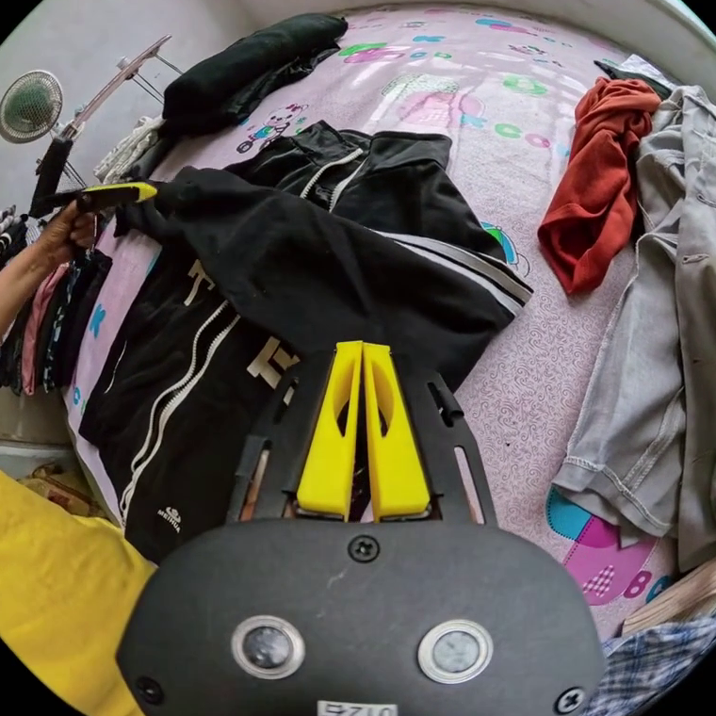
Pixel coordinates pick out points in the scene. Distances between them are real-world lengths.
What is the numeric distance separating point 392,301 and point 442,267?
50mm

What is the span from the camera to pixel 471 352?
200mm

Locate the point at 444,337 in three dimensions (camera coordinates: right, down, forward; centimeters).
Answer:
(6.8, -1.6, 20.2)

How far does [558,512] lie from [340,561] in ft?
0.786

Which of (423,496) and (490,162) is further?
(490,162)

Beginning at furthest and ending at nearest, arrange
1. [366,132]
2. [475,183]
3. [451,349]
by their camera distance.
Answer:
[366,132], [475,183], [451,349]

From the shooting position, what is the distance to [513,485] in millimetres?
188

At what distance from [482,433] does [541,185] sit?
0.288 meters

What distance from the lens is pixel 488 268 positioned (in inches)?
7.53

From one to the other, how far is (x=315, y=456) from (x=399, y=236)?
208 mm

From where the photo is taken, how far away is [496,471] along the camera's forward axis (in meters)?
0.194

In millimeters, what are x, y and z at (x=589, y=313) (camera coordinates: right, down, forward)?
(221, -39, 192)

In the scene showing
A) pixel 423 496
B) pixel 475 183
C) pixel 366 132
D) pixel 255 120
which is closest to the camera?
pixel 423 496

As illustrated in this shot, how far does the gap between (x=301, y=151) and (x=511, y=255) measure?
0.967 ft

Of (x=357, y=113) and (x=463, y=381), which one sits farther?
(x=357, y=113)

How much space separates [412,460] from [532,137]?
437mm

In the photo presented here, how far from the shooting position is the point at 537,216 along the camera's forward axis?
0.723ft

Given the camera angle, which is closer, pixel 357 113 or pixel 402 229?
pixel 402 229

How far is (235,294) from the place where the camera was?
0.241m

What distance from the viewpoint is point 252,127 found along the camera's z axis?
406 mm

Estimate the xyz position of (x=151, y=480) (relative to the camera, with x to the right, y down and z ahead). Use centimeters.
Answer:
(-26.2, 15.9, 25.4)

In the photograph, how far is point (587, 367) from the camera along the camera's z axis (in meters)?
0.185

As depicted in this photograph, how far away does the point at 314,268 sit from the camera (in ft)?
0.746
